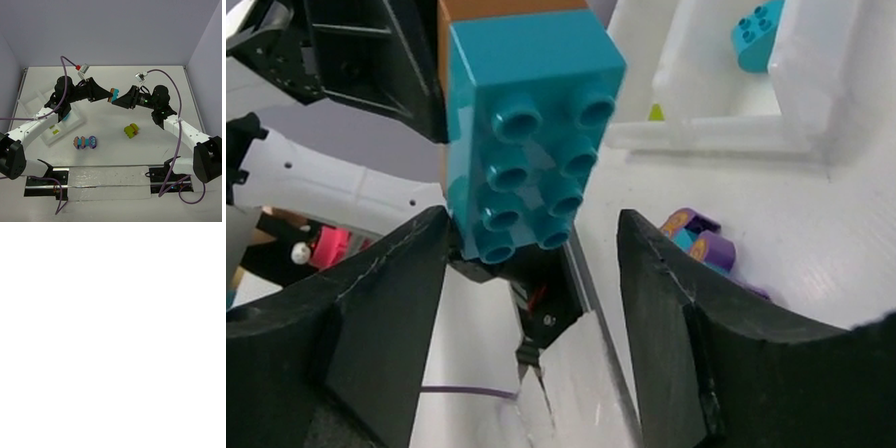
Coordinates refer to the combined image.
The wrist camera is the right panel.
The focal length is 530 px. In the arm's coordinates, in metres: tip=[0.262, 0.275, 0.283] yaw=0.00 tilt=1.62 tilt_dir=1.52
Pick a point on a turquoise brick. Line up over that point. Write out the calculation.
Turquoise brick: pixel (533, 121)
Where the gripper would land: (531, 218)
Gap right in the image ~ 0.041 m
Gap up in the image ~ -0.015 m, after correcting for the viewing angle (in raw pixels, the point is above the landing spot)
Image right, in the arm's axes = (cos(yaw), sin(yaw)) = (cos(0.00), sin(0.00)) = (1.000, 0.000)
Image up, in the arm's axes = (-sin(yaw), cos(yaw)) = (0.000, 1.000)
Move = gap right * image right + gap up * image up = 0.041 * (1.000, 0.000) + (-0.015) * (0.000, 1.000) = (0.041, -0.015) m
Goal = tip + move = (0.262, 0.275) + (0.041, -0.015) = (0.303, 0.260) m
Length of the move = sqrt(0.041**2 + (-0.015)**2) = 0.044 m
Lined up before the move (within 0.02 m)? 0.044 >= 0.02, so no
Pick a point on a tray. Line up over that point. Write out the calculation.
Tray: pixel (809, 34)
Where the gripper would land: (531, 218)
Gap right in the image ~ 0.042 m
Gap up in the image ~ 0.227 m
Image right, in the arm's axes = (cos(yaw), sin(yaw)) = (cos(0.00), sin(0.00)) = (1.000, 0.000)
Image up, in the arm's axes = (-sin(yaw), cos(yaw)) = (0.000, 1.000)
Move = gap right * image right + gap up * image up = 0.042 * (1.000, 0.000) + 0.227 * (0.000, 1.000) = (0.042, 0.227) m
Goal = tip + move = (0.262, 0.275) + (0.042, 0.227) = (0.304, 0.502) m
Length of the move = sqrt(0.042**2 + 0.227**2) = 0.231 m
Lined up before the move (within 0.02 m)? 0.231 >= 0.02, so no
